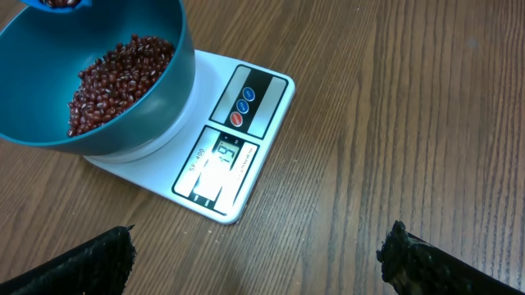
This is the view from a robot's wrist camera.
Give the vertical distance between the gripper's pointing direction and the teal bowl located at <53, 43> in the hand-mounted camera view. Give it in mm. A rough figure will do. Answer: up: 52
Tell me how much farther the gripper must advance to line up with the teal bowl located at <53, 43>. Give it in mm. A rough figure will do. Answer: 195
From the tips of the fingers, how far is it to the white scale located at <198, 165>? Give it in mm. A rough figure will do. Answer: 154
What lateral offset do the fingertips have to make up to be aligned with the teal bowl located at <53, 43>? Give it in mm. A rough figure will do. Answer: left: 197
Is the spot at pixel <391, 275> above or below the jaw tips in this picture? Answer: below
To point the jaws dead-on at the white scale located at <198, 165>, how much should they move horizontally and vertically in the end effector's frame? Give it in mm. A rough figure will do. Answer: left: 58; down: 45
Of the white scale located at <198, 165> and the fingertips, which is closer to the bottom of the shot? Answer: the fingertips
